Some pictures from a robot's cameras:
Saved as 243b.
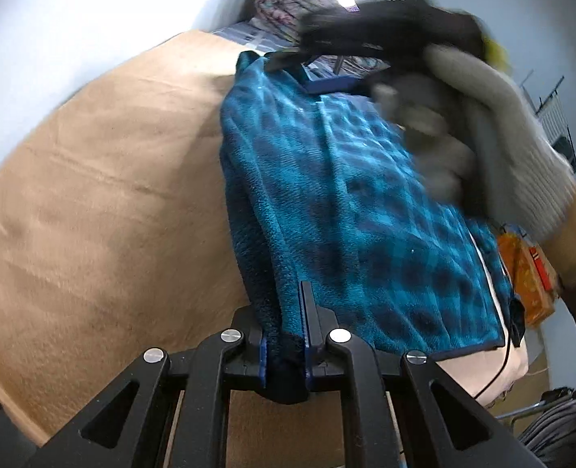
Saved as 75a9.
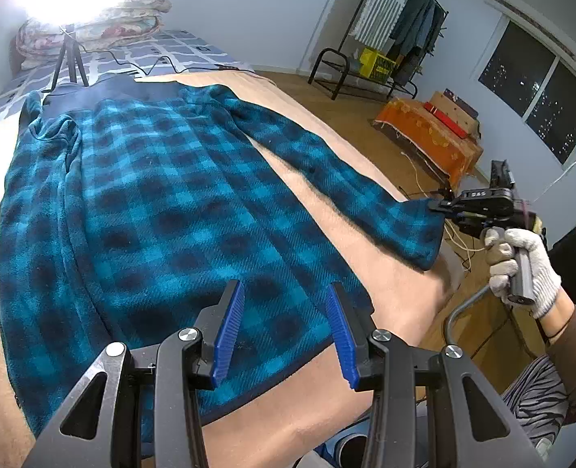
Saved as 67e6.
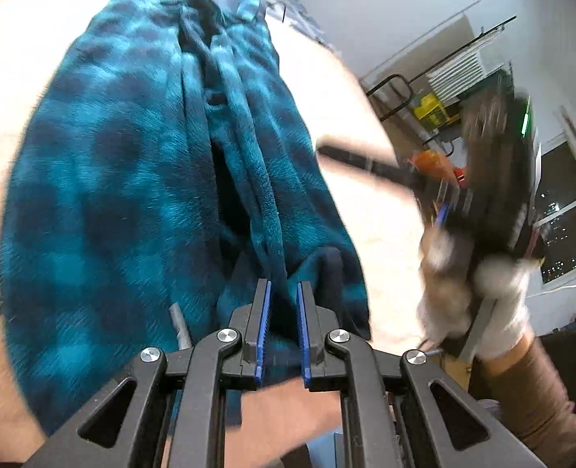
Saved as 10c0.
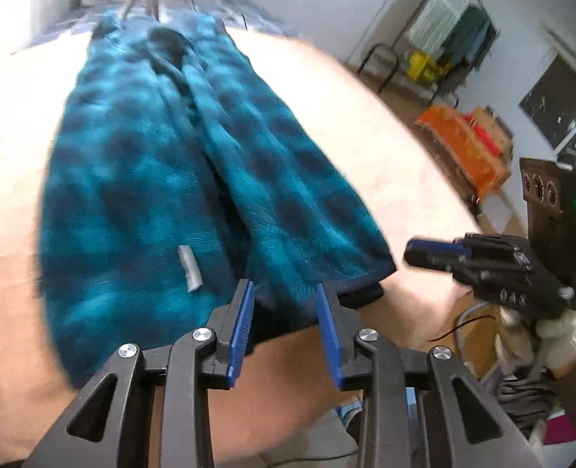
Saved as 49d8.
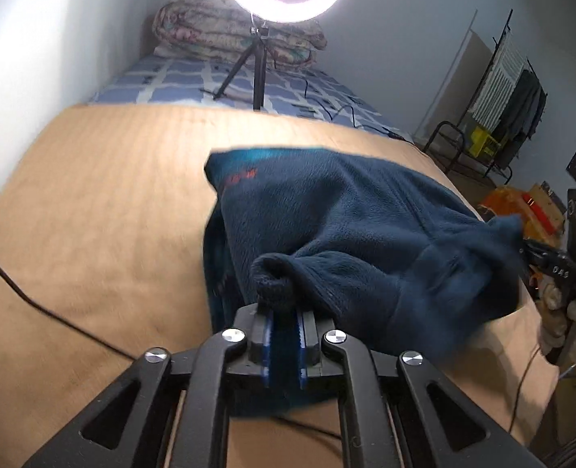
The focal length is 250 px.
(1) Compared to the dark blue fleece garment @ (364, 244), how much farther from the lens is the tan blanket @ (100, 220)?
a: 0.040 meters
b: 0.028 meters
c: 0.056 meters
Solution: c
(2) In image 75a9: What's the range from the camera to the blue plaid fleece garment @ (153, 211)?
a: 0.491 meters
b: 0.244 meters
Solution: b
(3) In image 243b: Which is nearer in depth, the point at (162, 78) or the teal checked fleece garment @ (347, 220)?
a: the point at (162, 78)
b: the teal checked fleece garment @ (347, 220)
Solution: b
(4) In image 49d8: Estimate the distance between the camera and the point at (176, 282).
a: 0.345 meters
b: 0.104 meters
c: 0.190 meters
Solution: c
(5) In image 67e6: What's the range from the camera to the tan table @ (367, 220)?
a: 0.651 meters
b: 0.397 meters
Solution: b
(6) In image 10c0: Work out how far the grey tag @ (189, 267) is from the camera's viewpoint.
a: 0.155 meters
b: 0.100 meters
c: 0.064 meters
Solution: a
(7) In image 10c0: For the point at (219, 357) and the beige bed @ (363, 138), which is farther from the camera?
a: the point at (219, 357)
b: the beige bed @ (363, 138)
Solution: b
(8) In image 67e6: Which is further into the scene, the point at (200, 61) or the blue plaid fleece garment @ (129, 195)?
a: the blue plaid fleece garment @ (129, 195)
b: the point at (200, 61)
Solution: b
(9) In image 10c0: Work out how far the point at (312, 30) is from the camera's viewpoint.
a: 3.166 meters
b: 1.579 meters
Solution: b
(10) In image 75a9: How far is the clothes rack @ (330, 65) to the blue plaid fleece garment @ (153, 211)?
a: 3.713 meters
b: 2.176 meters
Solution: b
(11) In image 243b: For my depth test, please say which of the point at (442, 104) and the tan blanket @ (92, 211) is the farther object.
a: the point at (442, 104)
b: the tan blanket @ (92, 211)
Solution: b
